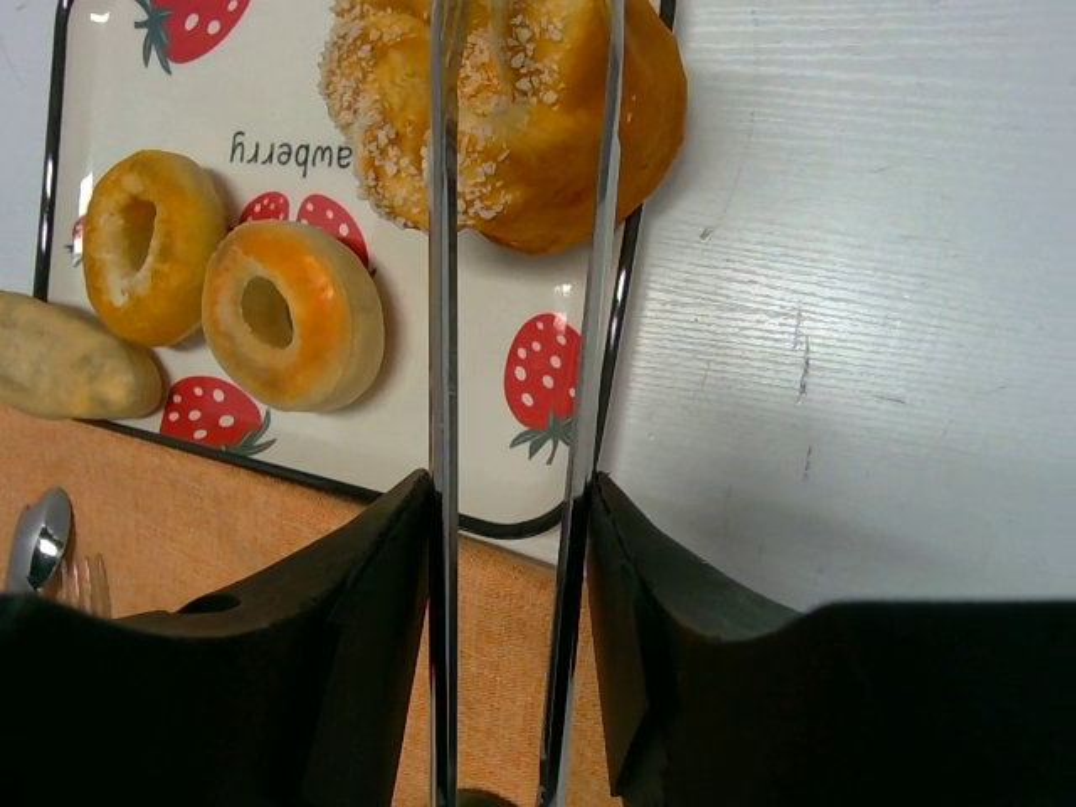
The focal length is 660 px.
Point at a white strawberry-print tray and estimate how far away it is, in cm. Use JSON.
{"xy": [254, 69], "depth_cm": 33.9}
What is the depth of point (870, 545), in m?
0.25
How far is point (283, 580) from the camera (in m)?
0.09
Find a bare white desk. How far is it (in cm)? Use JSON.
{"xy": [841, 253], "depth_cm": 25.2}
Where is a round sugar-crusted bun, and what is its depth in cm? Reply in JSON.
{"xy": [523, 118], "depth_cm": 19.6}
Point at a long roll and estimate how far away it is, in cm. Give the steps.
Position in the image: (59, 357)
Edges: (63, 419), (89, 317)
Size in the image = sqrt((89 - 63)^2 + (419 - 317)^2) = 105 px
Physical size: about 5.8 cm
Distance = focal length * physical size / size in the image = 660 * 5.8 / 105 = 36.5 cm
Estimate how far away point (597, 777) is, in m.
0.27
